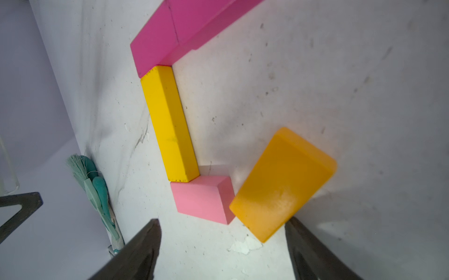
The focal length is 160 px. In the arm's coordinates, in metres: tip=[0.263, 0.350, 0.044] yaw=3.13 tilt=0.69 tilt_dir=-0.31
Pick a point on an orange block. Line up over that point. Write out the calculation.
Orange block: at (283, 185)
Where the gripper would land: (236, 213)
Gap right in the picture ~ 0.028 m
Gap up in the picture ~ 0.030 m
Picture right, in the arm's axes = (cos(yaw), sin(yaw)) = (cos(3.13), sin(3.13)) = (-1.000, 0.012)
Picture up, in the arm's axes = (-sin(yaw), cos(yaw)) = (-0.012, -1.000)
Move = gap right * picture right + gap up * picture up = 0.028 * (-1.000, 0.012) + 0.030 * (-0.012, -1.000) = (-0.028, -0.030) m
New position = tip + move = (0.263, 0.350) + (-0.028, -0.030) = (0.235, 0.320) m
Length of the move = sqrt((-0.028)**2 + (-0.030)**2) = 0.041 m
Lined up before moving (within 0.02 m)? 0.041 >= 0.02, so no
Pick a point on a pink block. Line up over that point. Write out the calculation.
Pink block: at (203, 201)
Where the gripper would land: (236, 213)
Gap right in the picture ~ -0.030 m
Gap up in the picture ~ -0.004 m
Picture right, in the arm's axes = (cos(yaw), sin(yaw)) = (cos(3.13), sin(3.13)) = (-1.000, 0.012)
Picture up, in the arm's axes = (-sin(yaw), cos(yaw)) = (-0.012, -1.000)
Move = gap right * picture right + gap up * picture up = -0.030 * (-1.000, 0.012) + (-0.004) * (-0.012, -1.000) = (0.030, 0.004) m
New position = tip + move = (0.263, 0.350) + (0.030, 0.004) = (0.293, 0.354) m
Length of the move = sqrt(0.030**2 + 0.004**2) = 0.030 m
Lined up before moving (within 0.02 m)? 0.030 >= 0.02, so no
